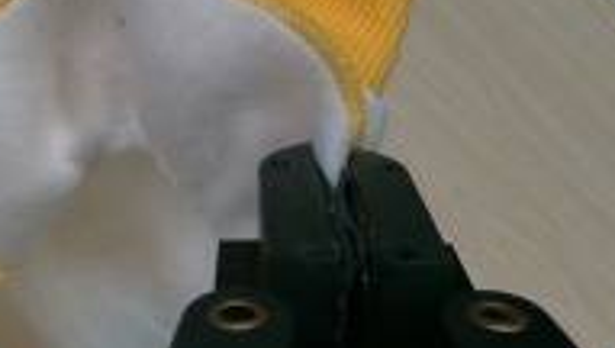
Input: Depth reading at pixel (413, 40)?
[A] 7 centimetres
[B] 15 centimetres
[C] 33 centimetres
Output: C
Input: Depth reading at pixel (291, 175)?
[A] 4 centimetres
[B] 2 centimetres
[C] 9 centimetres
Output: C
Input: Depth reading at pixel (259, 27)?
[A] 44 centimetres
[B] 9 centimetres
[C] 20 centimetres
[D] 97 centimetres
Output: B
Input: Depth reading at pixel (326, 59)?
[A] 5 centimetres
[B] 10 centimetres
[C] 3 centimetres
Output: B
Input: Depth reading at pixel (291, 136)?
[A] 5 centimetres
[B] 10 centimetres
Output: B
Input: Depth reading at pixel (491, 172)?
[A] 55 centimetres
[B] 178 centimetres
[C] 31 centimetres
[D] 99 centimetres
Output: C
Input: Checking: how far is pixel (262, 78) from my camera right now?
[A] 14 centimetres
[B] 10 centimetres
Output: B
